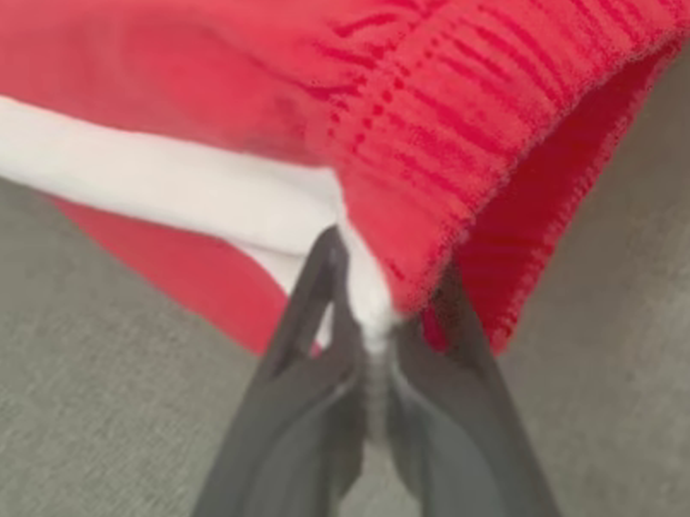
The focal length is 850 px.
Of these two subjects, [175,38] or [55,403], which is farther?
[55,403]

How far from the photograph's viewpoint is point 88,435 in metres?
0.176

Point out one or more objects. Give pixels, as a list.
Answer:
- elastic waistband [511, 60]

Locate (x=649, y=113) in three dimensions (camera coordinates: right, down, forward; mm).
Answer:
(57, -27, 153)

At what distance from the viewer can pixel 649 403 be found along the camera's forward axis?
0.416 feet

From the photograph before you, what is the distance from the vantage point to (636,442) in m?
0.125

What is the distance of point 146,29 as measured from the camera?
0.168 meters

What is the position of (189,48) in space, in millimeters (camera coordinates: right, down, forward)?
(-30, -40, 162)

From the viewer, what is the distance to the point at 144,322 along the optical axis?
183mm

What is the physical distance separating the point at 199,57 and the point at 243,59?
0.012 metres

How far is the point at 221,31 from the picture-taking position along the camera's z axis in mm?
156

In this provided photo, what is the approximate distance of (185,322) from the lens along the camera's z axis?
7.00 inches

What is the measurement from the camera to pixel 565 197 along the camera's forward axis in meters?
0.138

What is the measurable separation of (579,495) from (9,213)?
0.165 m

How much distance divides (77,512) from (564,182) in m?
0.112
